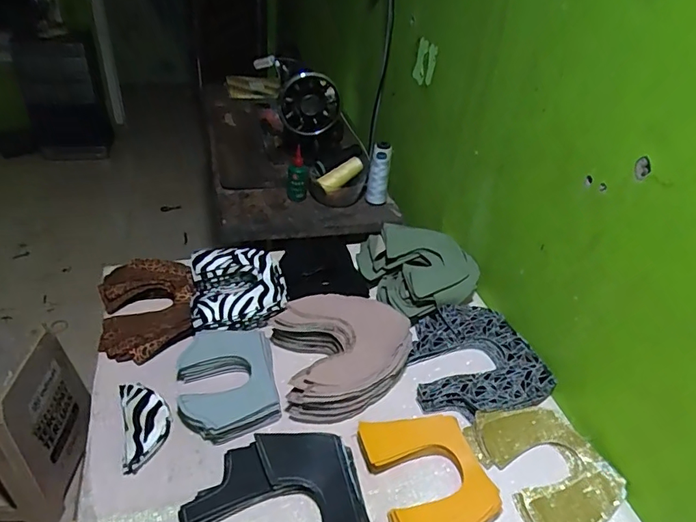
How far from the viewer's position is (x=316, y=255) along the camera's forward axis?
87.9 cm

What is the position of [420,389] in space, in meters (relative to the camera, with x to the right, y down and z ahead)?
(0.099, 0.174, 0.660)

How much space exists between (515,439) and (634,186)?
0.331 m

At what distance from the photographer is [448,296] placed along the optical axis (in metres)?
0.753

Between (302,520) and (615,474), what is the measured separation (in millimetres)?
369

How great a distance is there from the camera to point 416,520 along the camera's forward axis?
513 mm

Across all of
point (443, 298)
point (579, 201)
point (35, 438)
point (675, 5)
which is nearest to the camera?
point (675, 5)

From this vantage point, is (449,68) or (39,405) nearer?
(449,68)

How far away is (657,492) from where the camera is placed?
1.718 feet

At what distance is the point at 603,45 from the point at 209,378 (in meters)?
0.632

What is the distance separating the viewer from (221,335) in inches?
26.93

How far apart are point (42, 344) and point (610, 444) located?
1145 millimetres

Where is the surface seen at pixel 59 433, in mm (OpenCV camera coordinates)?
(-684, 409, 1149)

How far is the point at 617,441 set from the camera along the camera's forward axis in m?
0.585

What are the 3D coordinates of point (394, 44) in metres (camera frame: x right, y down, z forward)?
(0.099, -0.459, 1.029)

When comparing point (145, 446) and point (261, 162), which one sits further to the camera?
point (261, 162)

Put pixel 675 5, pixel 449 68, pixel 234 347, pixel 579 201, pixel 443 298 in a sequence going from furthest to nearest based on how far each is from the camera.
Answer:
pixel 449 68 > pixel 443 298 > pixel 234 347 > pixel 579 201 > pixel 675 5

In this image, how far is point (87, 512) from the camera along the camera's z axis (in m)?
0.511

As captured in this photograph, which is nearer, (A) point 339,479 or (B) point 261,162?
(A) point 339,479

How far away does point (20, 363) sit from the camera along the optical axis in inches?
40.32

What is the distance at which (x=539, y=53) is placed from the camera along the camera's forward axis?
2.115 feet

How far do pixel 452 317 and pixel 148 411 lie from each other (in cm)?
44.2

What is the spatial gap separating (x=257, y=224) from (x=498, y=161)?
1.618ft
